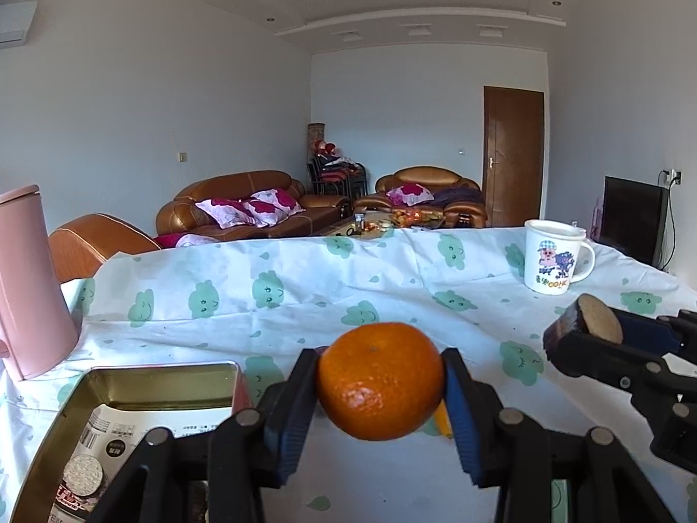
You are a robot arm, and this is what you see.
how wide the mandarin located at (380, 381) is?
approx. 44 mm
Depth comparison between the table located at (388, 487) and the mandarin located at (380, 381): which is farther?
the table
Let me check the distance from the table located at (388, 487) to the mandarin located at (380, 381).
approx. 116 mm
